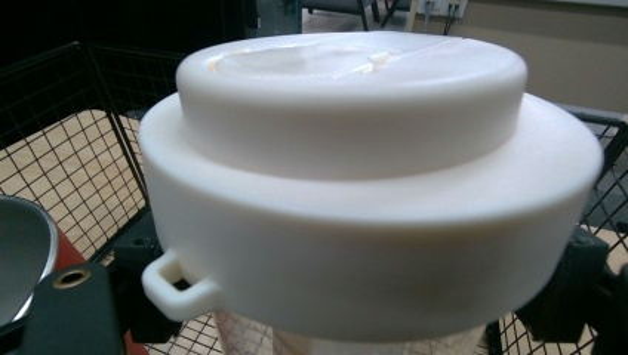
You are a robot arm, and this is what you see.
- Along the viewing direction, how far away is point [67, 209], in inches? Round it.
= 13
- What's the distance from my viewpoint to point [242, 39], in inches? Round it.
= 50
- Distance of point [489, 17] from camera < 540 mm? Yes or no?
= No
